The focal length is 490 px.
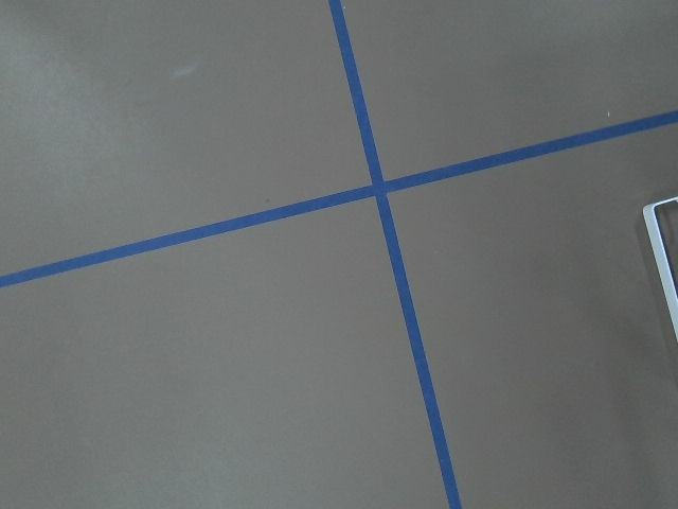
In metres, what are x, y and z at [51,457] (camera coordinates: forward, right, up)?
(0.441, -0.259, -0.181)

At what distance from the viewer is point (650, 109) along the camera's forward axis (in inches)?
16.01

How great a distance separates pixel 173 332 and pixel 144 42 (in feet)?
0.85

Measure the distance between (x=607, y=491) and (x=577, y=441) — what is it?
0.05 m

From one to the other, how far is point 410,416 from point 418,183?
19.8 centimetres

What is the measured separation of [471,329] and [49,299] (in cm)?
37.5

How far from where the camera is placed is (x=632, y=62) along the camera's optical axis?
40.8 cm

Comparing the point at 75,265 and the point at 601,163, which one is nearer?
the point at 601,163

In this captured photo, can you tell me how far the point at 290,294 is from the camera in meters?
0.43

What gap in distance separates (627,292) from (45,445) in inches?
20.68

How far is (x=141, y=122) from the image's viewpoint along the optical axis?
17.22 inches

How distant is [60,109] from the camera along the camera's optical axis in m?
0.44

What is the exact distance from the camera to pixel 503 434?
0.41 m

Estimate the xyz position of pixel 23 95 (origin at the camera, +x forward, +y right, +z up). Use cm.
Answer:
(44.5, -28.7, 14.6)

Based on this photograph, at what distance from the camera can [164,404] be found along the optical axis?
1.425 ft

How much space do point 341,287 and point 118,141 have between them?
0.24 meters

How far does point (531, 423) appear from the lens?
412 millimetres

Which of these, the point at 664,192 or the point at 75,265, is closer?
the point at 664,192

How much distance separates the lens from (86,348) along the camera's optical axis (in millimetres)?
440

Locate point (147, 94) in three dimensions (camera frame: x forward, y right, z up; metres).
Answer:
(0.437, -0.170, 0.144)
